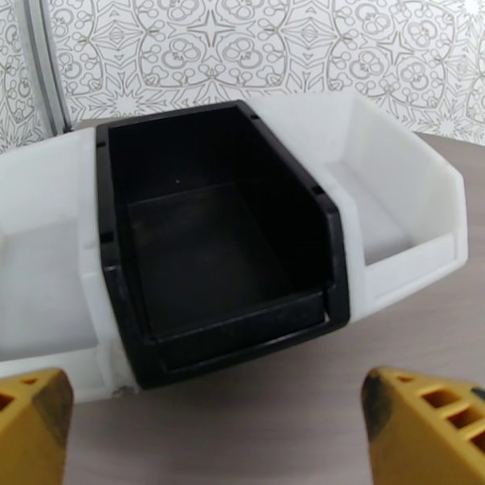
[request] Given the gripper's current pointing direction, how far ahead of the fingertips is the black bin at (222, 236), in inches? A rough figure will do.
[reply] 7 inches.
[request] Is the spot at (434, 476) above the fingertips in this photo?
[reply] No.
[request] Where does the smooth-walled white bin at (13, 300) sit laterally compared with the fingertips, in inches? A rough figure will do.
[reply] 6 inches left.
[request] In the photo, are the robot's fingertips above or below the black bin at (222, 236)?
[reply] Below.
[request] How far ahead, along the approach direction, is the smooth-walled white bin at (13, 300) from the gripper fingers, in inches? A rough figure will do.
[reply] 4 inches.
